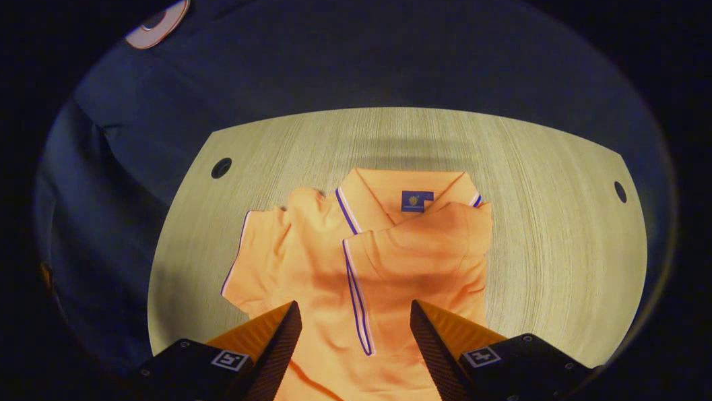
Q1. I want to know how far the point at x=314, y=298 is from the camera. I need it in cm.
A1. 20.9

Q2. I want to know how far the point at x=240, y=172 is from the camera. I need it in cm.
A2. 34.5

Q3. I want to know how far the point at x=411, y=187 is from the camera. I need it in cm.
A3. 26.4

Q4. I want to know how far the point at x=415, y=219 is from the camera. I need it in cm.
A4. 23.4

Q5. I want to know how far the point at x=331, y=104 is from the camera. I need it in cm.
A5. 37.2

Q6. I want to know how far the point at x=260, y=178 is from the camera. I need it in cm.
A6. 32.7

